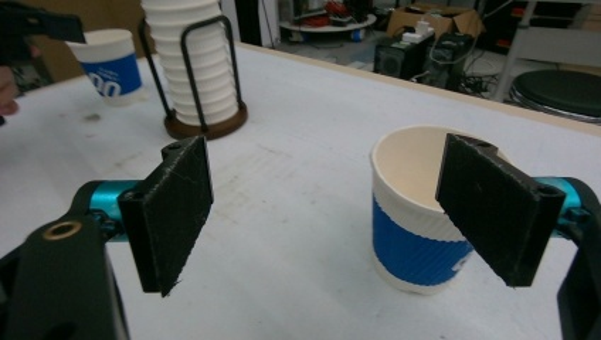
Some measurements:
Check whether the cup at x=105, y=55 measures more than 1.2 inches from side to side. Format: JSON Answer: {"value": true}
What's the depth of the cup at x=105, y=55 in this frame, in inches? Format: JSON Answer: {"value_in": 15.9}
